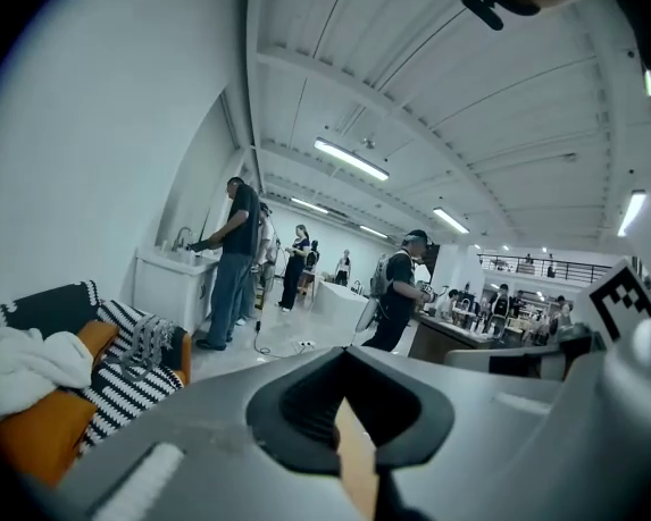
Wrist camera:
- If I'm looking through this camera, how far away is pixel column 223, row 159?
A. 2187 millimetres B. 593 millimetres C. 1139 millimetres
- A
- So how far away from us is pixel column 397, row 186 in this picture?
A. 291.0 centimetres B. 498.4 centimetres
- A
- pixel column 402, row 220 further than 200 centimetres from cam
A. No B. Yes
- B
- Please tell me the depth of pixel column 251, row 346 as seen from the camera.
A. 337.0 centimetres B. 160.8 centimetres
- B
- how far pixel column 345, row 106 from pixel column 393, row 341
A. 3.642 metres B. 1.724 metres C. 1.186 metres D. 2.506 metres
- D
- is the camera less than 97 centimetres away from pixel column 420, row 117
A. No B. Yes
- A
